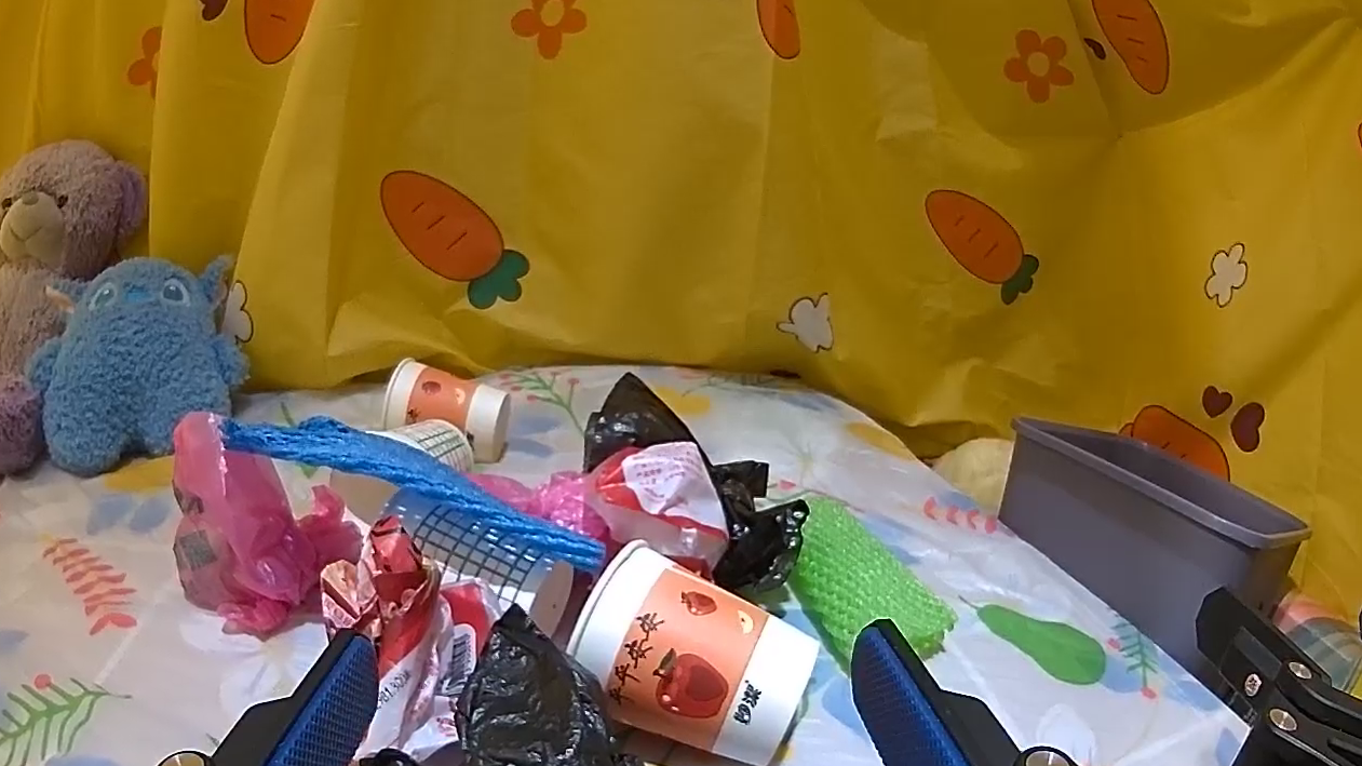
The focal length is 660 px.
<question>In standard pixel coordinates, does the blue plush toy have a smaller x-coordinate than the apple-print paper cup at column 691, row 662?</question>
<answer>yes</answer>
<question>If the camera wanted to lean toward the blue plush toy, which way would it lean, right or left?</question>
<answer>left</answer>
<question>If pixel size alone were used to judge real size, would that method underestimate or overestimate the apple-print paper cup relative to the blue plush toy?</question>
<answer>overestimate</answer>
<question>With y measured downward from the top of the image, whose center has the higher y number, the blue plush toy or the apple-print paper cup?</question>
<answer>the apple-print paper cup</answer>
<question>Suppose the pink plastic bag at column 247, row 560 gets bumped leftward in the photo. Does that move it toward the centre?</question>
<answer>no</answer>
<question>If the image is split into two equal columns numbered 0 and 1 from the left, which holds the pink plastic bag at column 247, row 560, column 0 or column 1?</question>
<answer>column 0</answer>
